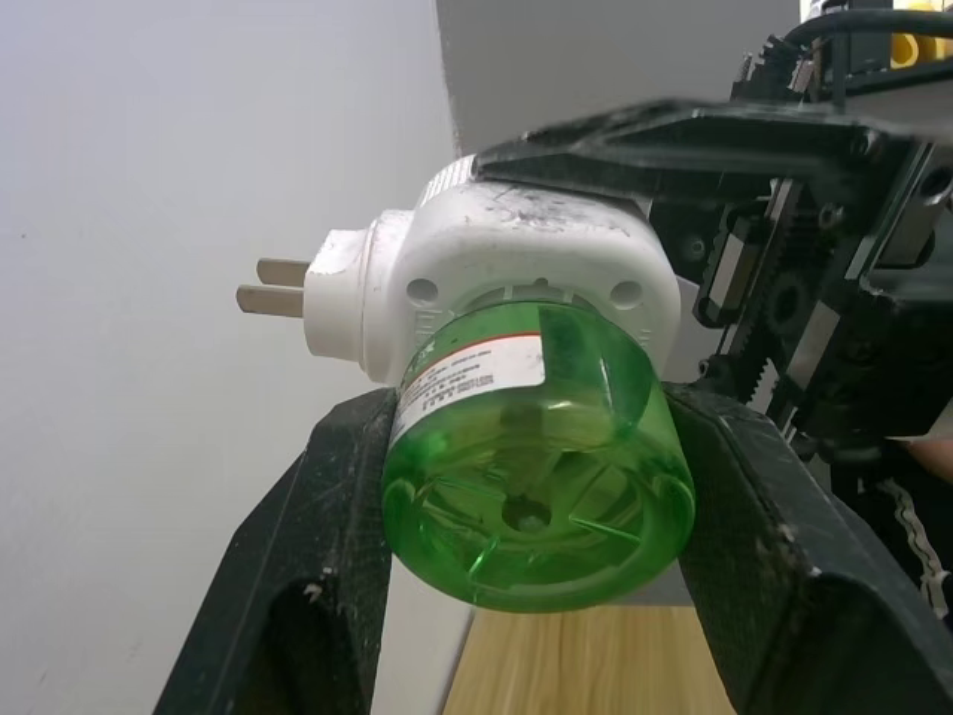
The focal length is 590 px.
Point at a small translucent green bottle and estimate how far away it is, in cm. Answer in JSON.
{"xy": [541, 495], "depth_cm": 7.6}
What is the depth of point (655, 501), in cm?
7.3
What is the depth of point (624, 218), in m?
0.094
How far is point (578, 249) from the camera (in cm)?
8.9
